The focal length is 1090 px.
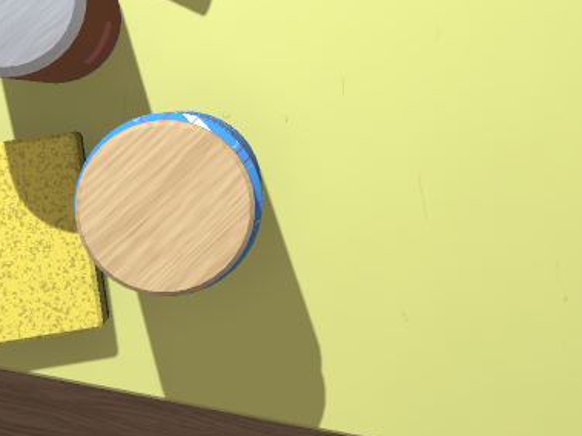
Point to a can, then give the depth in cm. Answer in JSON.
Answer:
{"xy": [17, 2], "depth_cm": 44.9}

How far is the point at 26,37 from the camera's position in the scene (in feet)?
1.477

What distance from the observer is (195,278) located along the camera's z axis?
0.450 m

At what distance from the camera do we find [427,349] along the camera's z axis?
59.3cm

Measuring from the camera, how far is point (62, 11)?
450 millimetres

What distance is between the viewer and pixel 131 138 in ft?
1.456

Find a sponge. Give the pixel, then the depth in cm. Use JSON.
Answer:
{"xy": [22, 240], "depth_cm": 55.6}

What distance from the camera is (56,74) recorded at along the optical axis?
1.638ft

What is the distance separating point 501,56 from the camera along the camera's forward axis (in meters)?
0.578

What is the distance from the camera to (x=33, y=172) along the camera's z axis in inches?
21.74

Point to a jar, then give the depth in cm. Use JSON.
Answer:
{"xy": [169, 203], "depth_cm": 44.7}
